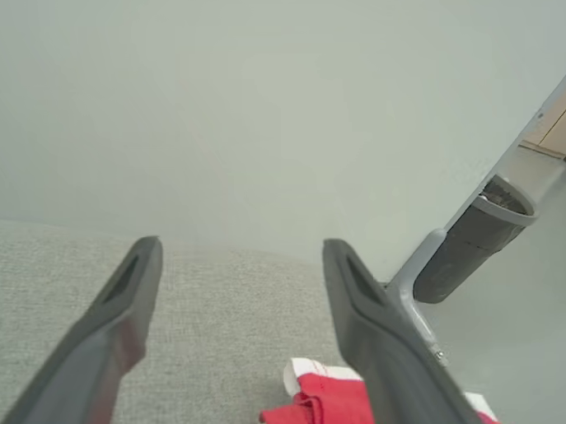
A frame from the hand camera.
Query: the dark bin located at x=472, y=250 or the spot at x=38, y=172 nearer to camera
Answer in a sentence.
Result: I'd say the spot at x=38, y=172.
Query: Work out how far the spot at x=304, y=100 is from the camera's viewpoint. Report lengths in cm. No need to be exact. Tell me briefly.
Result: Roughly 55 cm.
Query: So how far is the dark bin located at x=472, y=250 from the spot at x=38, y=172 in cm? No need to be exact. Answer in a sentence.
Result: I get 90 cm.
